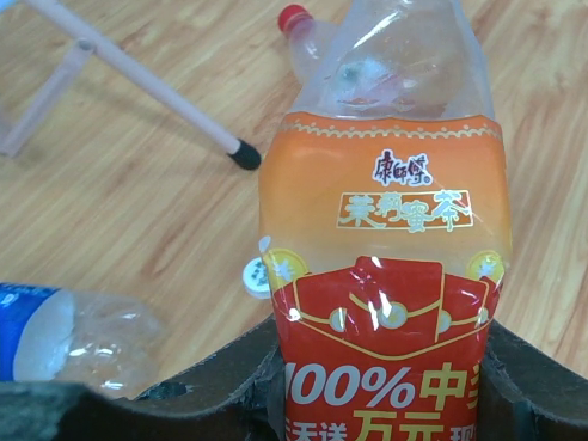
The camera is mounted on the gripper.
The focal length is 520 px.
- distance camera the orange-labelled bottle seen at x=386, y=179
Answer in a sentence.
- In camera coordinates, the orange-labelled bottle seen at x=386, y=179 has a depth of 8.9 cm.
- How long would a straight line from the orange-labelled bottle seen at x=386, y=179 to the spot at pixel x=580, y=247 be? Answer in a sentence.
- Between the orange-labelled bottle seen at x=386, y=179 and the spot at pixel x=580, y=247, the distance is 35.5 cm.
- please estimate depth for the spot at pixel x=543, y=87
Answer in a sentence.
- Relative to the camera, the spot at pixel x=543, y=87 sits at a depth of 47.0 cm.
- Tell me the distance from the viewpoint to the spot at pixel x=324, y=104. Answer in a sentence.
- The range from the camera to the spot at pixel x=324, y=104 is 10.2 cm.
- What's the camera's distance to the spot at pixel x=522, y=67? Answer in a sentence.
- Along the camera's viewing axis, the spot at pixel x=522, y=67 is 48.7 cm out.
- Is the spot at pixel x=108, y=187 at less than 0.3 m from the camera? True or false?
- False
